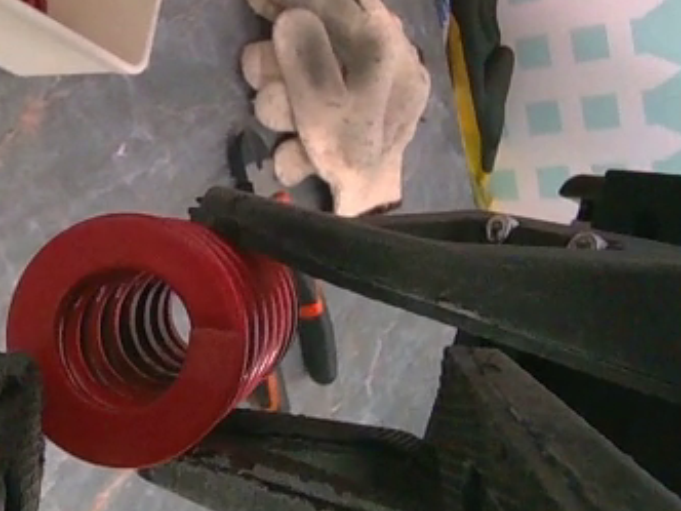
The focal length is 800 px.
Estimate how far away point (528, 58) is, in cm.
73.0
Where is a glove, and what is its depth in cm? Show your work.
Position in the image: (339, 79)
Edges: (254, 103), (415, 47)
Apparent size = √((415 − 254)² + (103 − 47)²) = 170 px
Physical size ≈ 10.4 cm
Depth = focal length × physical size ÷ apparent size = 800 × 10.4 ÷ 170 = 48.9 cm
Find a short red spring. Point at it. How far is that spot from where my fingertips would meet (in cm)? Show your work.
Where the fingertips would meet: pixel (253, 429), depth ≈ 9.5 cm
Short red spring: pixel (138, 386), depth ≈ 10.6 cm
Forward = object depth − fingertip depth = 10.6 − 9.5 = 1.1 cm
Right of the fingertips ≈ -1.5 cm
Down from the fingertips ≈ -0.2 cm
Straight-line distance = √(forward² + right² + down²) = √(1.1² + (-1.5)² + (-0.2)²) = 1.9 cm
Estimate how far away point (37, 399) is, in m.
0.099
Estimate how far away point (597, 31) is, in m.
0.688
